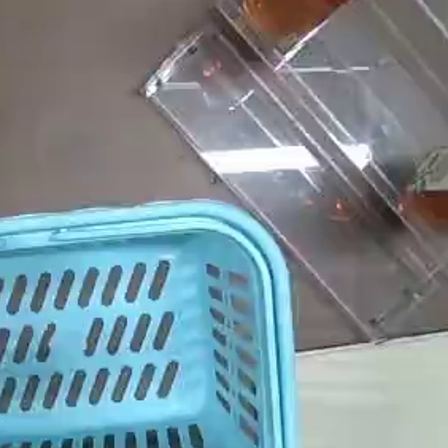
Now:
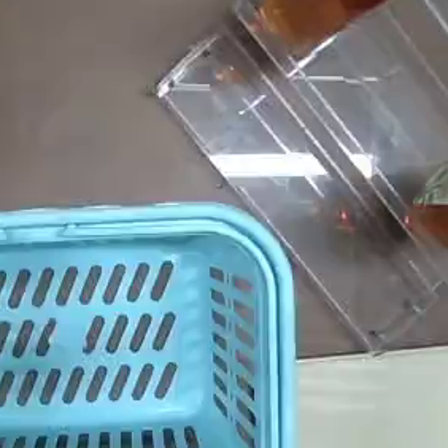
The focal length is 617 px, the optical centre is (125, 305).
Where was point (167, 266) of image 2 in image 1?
[164, 265]
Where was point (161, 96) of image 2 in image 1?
[149, 95]
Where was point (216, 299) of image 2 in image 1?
[214, 296]
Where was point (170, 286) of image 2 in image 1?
[168, 285]
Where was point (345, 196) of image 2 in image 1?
[339, 186]
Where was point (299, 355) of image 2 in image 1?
[300, 347]
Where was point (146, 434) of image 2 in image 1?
[151, 434]
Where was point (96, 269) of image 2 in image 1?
[93, 271]
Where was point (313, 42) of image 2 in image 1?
[298, 33]
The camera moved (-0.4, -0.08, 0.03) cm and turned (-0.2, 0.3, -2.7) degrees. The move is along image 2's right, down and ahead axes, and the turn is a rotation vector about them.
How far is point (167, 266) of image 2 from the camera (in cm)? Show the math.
Same point in image 1: (164, 265)
Lens distortion: small
Corrected for the turn = (164, 265) rotated by (0.2, -0.3, 2.7) degrees = (163, 265)
Shift in x = 163 − 167 = -4 px, too small to triangulate
Depth ≈ 56.3 cm
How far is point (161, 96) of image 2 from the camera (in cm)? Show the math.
Same point in image 1: (149, 95)
Lens distortion: small
Corrected for the turn = (149, 95) rotated by (0.2, -0.3, 2.7) degrees = (156, 94)
Shift in x = 156 − 161 = -5 px, too small to triangulate
Depth ≈ 54.2 cm
